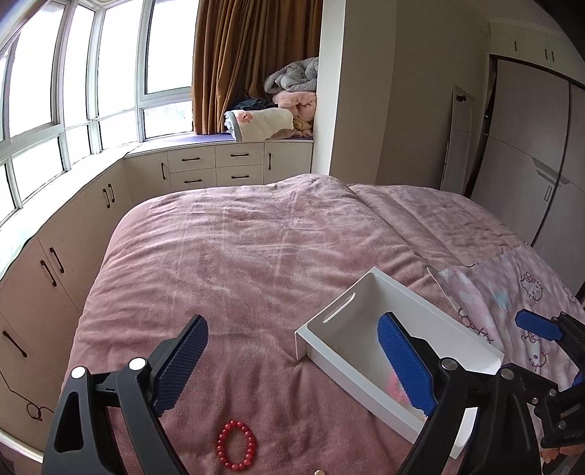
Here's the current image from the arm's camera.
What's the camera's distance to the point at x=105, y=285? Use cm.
approx. 41.5 cm
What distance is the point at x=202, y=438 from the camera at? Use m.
approx. 0.216 m
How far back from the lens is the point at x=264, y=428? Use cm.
approx. 24.7 cm
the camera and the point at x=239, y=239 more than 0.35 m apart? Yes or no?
yes
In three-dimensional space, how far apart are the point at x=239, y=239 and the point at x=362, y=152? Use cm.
approx. 122.8 cm
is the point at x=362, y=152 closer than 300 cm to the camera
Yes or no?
yes
